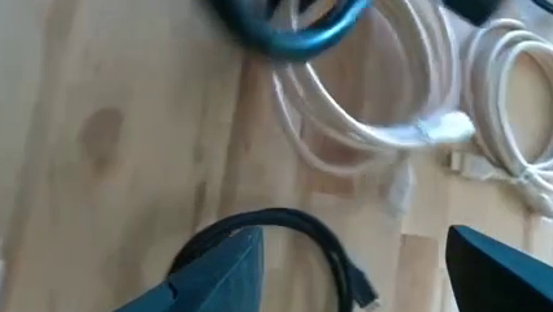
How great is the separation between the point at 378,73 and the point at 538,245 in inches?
8.48

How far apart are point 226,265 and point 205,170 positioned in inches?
6.55

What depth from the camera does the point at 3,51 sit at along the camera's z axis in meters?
0.213

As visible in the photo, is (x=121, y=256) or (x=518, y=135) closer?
(x=121, y=256)

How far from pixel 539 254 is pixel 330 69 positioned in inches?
9.92

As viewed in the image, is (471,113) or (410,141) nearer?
(410,141)

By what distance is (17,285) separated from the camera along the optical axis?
0.669 ft

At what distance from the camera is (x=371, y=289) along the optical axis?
10.41 inches

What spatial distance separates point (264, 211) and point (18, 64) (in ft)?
0.462

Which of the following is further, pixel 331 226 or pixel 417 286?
pixel 417 286

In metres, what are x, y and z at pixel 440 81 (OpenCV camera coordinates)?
(0.129, -0.059, 0.319)

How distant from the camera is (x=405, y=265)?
0.950 ft

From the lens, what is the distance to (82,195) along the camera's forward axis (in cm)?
21.9

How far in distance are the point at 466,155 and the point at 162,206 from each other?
228 millimetres

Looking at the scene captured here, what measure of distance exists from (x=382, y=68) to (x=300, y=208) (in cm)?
12.0

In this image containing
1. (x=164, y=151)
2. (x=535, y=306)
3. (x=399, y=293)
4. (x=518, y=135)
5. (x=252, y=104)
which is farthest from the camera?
(x=518, y=135)

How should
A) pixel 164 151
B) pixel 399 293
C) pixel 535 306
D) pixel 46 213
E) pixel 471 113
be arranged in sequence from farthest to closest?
1. pixel 471 113
2. pixel 399 293
3. pixel 164 151
4. pixel 46 213
5. pixel 535 306

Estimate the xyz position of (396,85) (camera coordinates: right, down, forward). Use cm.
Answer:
(8.9, -5.2, 30.3)

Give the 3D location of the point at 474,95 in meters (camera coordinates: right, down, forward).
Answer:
(0.158, -0.048, 0.322)

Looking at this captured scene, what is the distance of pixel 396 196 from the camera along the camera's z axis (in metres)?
0.293

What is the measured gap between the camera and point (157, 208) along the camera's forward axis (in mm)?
231

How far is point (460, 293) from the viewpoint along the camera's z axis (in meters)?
0.092

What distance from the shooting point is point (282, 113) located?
265mm
